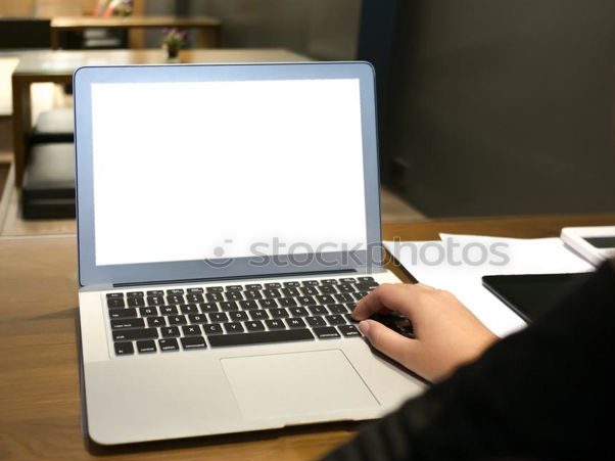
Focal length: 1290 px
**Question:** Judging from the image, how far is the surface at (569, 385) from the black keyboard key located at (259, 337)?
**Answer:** about 0.54 m

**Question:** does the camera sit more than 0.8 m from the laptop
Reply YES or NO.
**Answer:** YES

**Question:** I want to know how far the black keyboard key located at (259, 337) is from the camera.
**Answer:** about 1.21 m

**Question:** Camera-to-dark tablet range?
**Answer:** about 1.37 m

